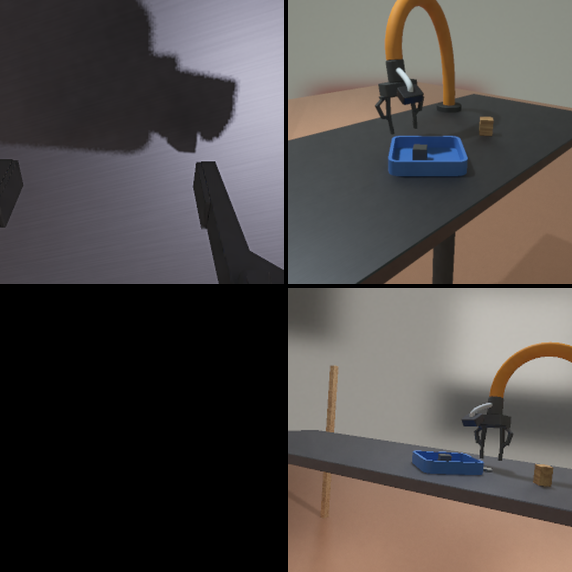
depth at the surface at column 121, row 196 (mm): 151
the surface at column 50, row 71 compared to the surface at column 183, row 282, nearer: surface at column 50, row 71
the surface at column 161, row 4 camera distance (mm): 113
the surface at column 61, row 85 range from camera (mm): 129
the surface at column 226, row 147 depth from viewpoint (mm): 136
